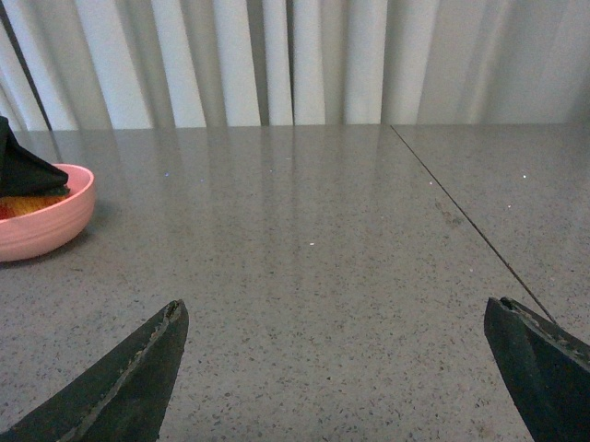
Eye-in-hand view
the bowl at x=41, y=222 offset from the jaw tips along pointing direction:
178 millimetres
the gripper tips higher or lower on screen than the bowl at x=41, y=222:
lower
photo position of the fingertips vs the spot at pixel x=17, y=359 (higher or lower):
higher
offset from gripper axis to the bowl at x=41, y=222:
212 millimetres to the left; 74 millimetres down
